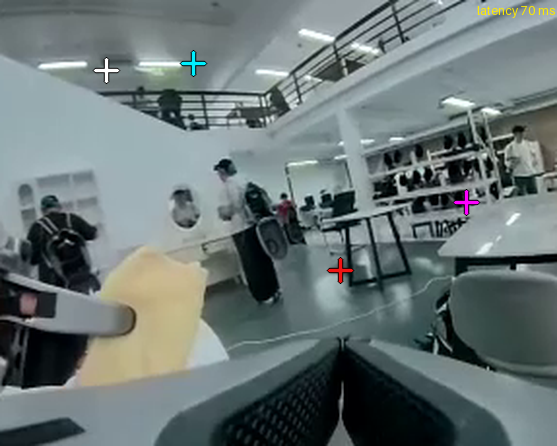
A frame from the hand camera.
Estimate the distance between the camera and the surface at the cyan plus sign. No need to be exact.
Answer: 711 centimetres
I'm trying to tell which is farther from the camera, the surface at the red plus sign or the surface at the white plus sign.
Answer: the surface at the white plus sign
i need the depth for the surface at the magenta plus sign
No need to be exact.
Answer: 365 centimetres
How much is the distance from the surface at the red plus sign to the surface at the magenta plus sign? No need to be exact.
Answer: 211 centimetres
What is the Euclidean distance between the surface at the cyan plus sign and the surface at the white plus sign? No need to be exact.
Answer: 224 centimetres
